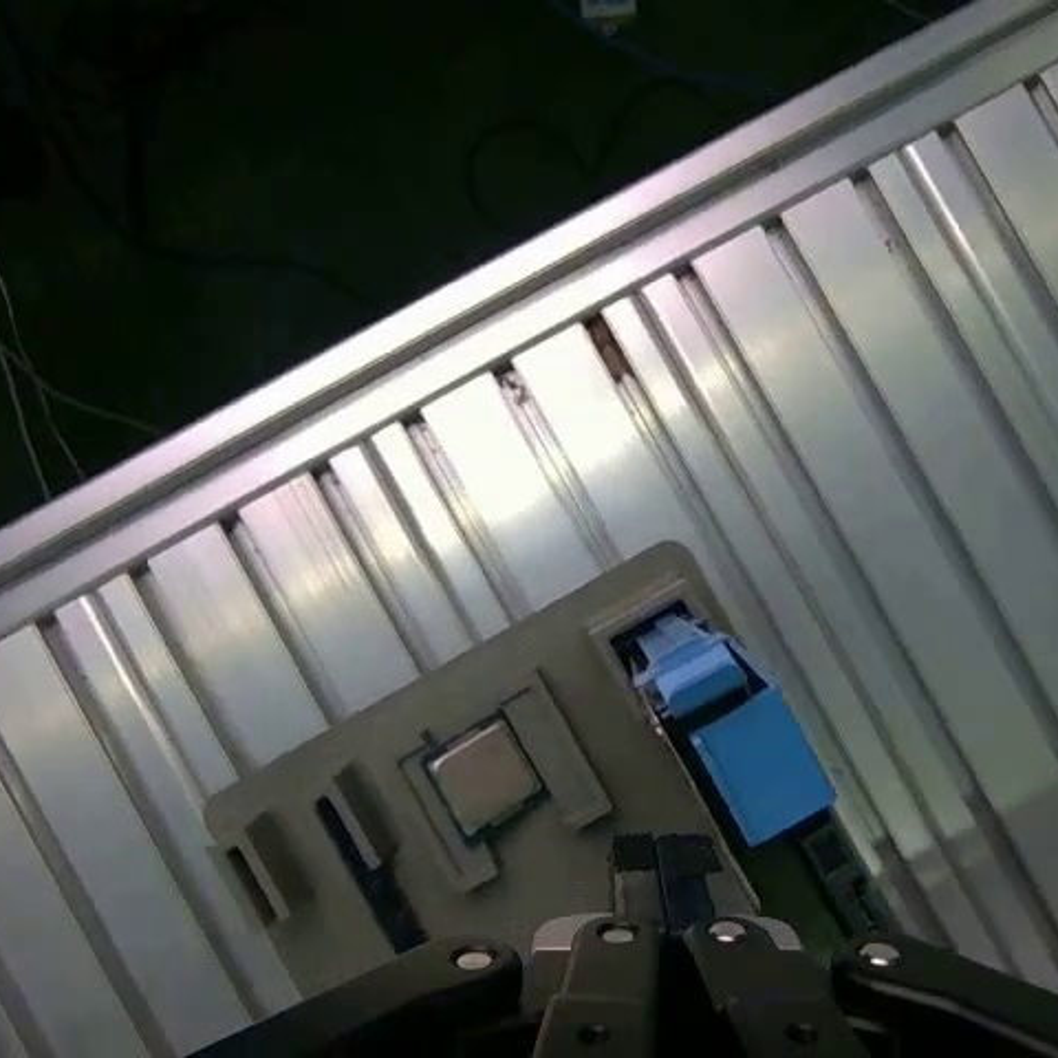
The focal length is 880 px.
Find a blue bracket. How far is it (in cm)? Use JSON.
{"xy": [702, 682], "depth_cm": 17.4}
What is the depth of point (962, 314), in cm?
34.3
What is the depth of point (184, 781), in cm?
33.2
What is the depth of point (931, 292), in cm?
34.6
